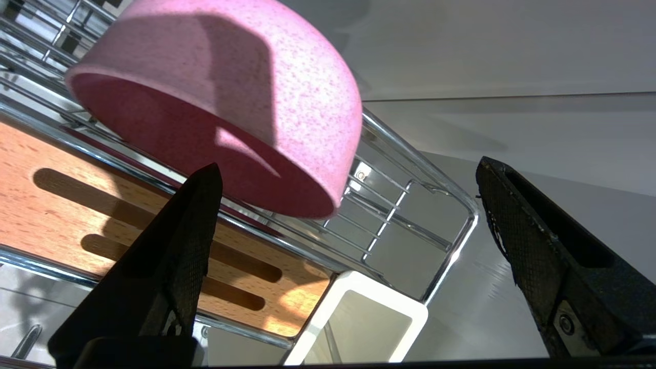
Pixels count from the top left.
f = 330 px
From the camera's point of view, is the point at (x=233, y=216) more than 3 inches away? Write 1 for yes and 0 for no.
1
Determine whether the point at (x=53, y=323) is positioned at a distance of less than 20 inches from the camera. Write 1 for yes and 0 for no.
0
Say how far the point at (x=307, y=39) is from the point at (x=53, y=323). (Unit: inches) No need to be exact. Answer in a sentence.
The distance of the point at (x=307, y=39) from the point at (x=53, y=323) is about 34 inches.
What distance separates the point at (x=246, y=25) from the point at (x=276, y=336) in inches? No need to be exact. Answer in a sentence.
As the crow flies, the point at (x=246, y=25) to the point at (x=276, y=336) is 6 inches.
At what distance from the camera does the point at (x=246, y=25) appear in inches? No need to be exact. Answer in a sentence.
From the viewpoint of this photo, the point at (x=246, y=25) is 4 inches away.
